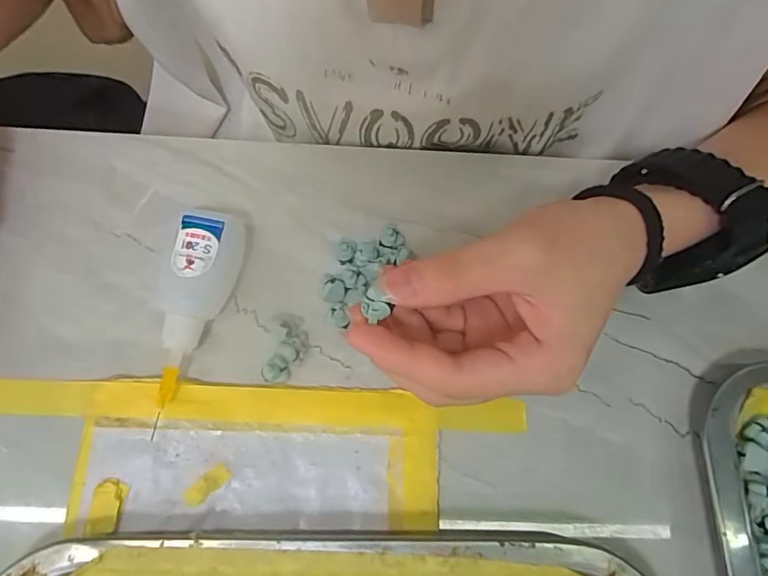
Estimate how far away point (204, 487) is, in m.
0.21
